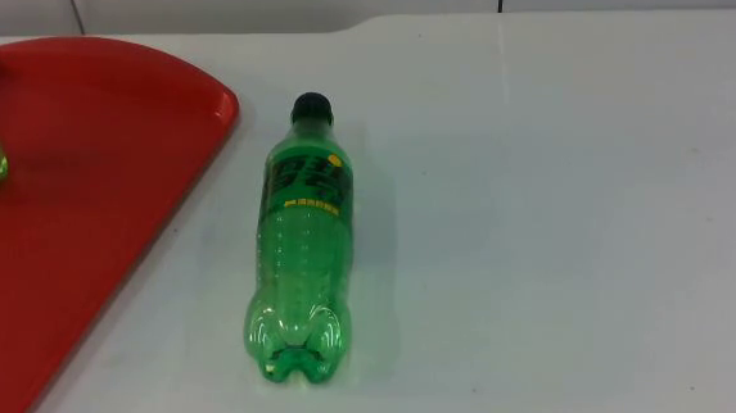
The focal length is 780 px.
Which horizontal direction must the red tray @ (108,126) itself travel to be centred in the picture?
1. right 2. left
Answer: 1
The red tray @ (108,126) is the target. Which way does the bottle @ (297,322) have to move in the image to reach it, right or left?
1. right 2. left
Answer: 2
is a 4 centimeters opening between the fingers too small for the bottle?
1. Yes 2. No
Answer: 1
To reach the red tray @ (108,126) in this image, which way should the bottle go vertically?
1. down 2. up
Answer: 2
